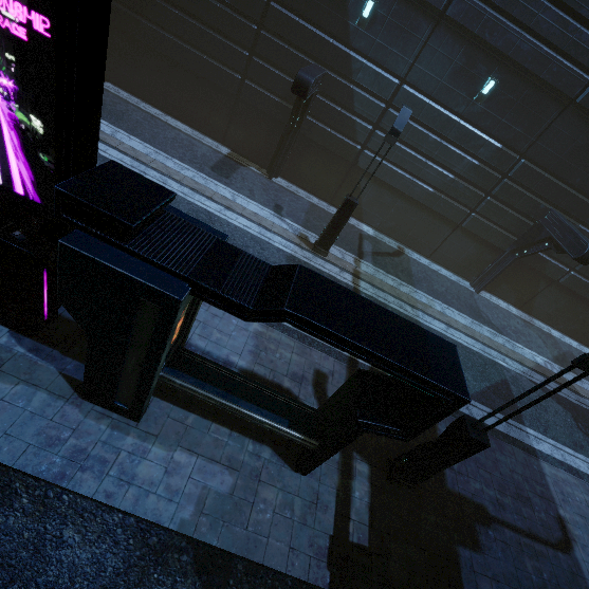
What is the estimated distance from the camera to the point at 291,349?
9162mm

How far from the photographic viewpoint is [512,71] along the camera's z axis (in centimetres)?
1266

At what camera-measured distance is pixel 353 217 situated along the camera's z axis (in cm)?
1732

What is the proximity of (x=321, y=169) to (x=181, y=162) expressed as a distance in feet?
21.3

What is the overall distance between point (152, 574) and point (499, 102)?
17.8 metres

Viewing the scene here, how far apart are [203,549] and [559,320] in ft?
68.8

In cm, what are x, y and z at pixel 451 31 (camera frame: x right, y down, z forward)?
(577, -972, 1229)

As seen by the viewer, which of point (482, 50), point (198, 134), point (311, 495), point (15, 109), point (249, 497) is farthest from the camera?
point (198, 134)

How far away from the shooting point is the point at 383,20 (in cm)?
1247

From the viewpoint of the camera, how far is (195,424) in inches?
263

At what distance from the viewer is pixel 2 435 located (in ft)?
17.3

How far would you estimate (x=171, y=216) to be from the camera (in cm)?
506

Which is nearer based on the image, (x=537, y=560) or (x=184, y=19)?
(x=537, y=560)

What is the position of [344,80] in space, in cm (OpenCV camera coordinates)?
(203, -876, 1370)

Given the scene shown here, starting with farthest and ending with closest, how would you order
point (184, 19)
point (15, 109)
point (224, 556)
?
point (184, 19)
point (224, 556)
point (15, 109)

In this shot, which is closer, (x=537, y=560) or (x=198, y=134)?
(x=537, y=560)

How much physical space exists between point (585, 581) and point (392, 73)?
55.8 feet

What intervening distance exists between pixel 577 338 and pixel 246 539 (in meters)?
21.6

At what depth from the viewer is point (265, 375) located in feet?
26.9

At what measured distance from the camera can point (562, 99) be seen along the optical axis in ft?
42.3

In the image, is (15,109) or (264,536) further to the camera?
(264,536)

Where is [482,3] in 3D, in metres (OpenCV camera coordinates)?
(6.55, -10.14, 11.60)

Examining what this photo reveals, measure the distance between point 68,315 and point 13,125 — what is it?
4.07 metres
